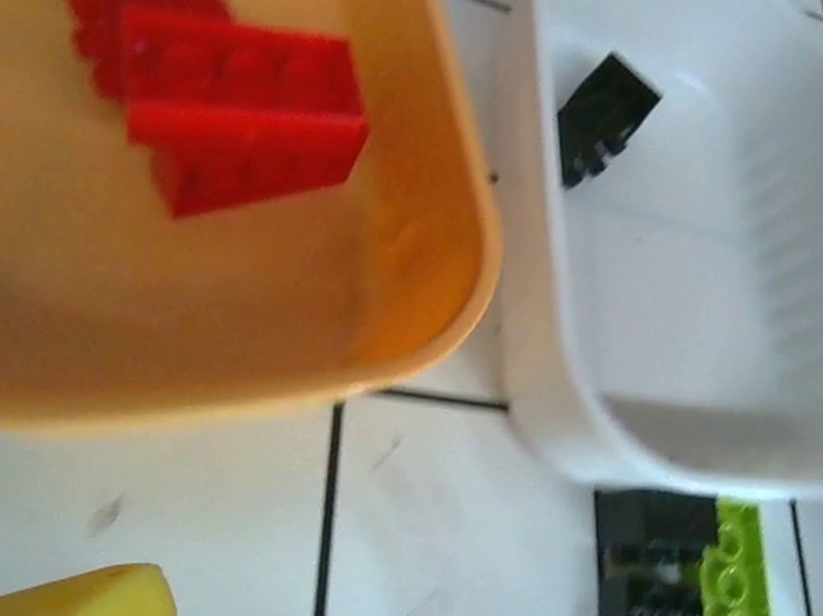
Query: Across the image, toward the orange tray at x=90, y=306, which way does the lime green lego at x=736, y=602 need to go? Left or right?
Result: left
Query: Looking at this image, would you say the white tray at x=708, y=333 sits to the right of the gripper? True or false?
Result: true
Query: Measured from the camera, is the white tray at x=708, y=333 closer or farther than the orange tray at x=90, y=306?
Result: farther
Query: With respect to the image's vertical axis, is the orange tray at x=90, y=306 displaced down or up from the lime green lego at x=736, y=602?
Result: up
Query: Which direction in the image, down or up, should the white tray at x=708, y=333 be moved toward the lime green lego at x=736, y=602?
Result: down
